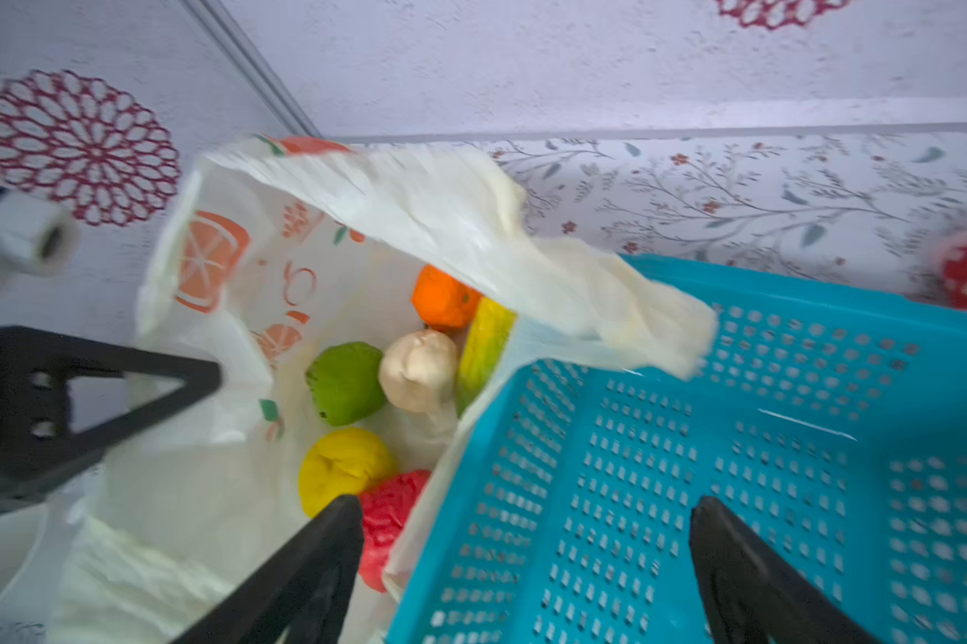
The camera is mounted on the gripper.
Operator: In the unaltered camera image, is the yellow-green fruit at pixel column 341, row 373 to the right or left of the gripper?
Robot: Left
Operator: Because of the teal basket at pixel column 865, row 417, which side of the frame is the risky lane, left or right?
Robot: Right
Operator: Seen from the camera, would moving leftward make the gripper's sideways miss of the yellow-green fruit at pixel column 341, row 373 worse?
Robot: No
